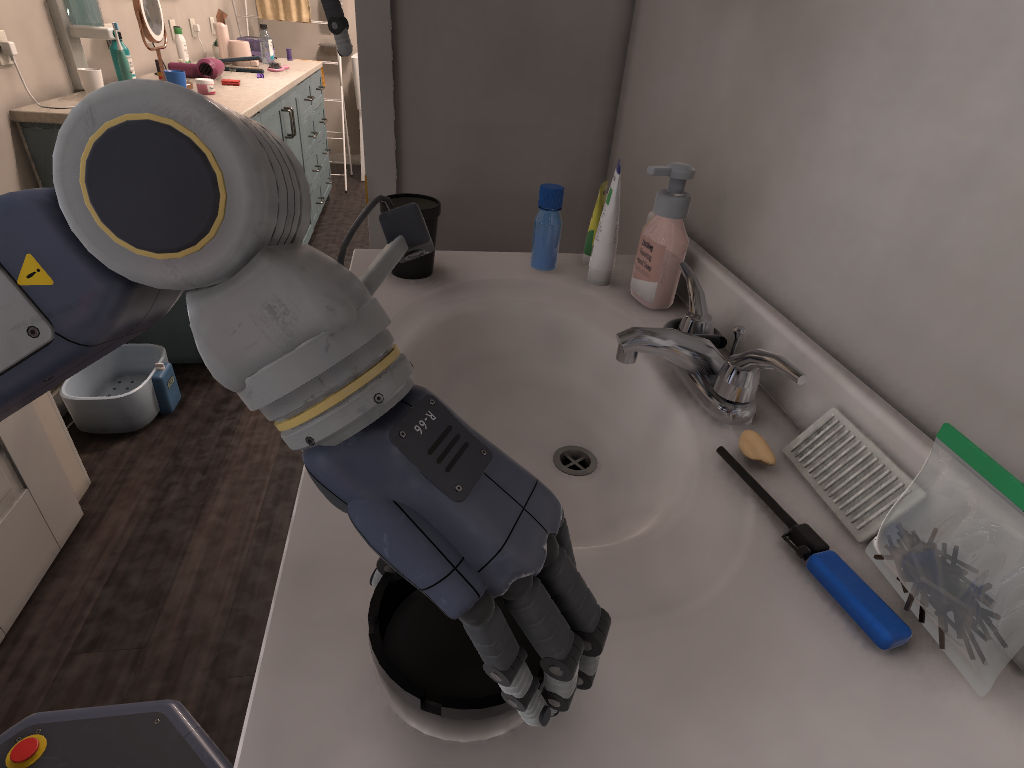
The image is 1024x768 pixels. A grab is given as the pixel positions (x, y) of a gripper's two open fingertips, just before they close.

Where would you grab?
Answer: [[787, 570], [831, 544]]

